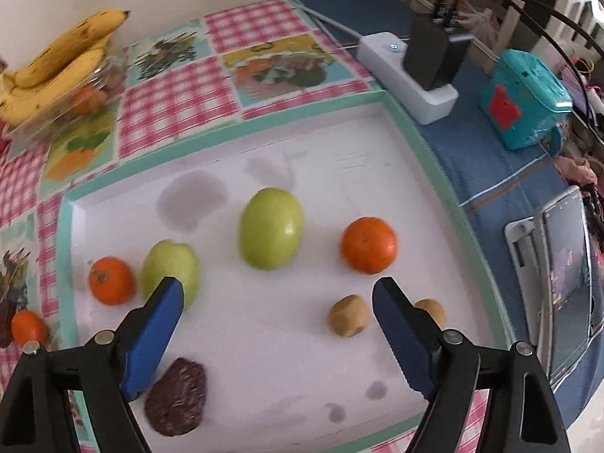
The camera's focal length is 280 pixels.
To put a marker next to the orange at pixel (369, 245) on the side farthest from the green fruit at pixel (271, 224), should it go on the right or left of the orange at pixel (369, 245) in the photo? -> right
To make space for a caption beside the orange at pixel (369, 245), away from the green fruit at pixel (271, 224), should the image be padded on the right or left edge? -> right
